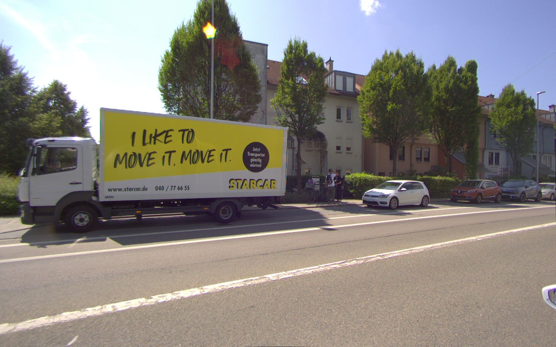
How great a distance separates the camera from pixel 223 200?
9.98 meters

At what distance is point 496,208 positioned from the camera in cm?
1396

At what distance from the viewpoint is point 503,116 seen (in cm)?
2959

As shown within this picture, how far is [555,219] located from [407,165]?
67.1 ft

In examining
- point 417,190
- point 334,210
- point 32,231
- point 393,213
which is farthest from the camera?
point 417,190

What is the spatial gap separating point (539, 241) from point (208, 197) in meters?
9.39

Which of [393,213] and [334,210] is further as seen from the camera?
[334,210]

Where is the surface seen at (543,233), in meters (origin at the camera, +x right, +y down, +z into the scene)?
(6.87, 1.46, 7.45)

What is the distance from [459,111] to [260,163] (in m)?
21.4

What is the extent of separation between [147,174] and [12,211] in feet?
20.0

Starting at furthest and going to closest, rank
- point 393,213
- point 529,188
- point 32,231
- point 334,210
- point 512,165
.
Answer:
point 512,165 > point 529,188 > point 334,210 > point 393,213 > point 32,231

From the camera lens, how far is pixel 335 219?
10.4 metres

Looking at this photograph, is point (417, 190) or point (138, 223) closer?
point (138, 223)

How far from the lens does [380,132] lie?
2140 centimetres

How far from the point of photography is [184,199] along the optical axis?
9.66m

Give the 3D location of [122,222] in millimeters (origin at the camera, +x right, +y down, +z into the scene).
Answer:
(-5087, 1462, 9219)

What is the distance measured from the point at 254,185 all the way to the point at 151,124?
395 cm

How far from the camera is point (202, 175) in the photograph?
945cm

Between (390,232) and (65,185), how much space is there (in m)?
8.81

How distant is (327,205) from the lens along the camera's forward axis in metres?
14.9

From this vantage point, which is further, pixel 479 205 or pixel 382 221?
pixel 479 205

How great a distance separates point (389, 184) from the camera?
16.8 metres

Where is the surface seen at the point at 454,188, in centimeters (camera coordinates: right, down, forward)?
(1192, 87, 1947)
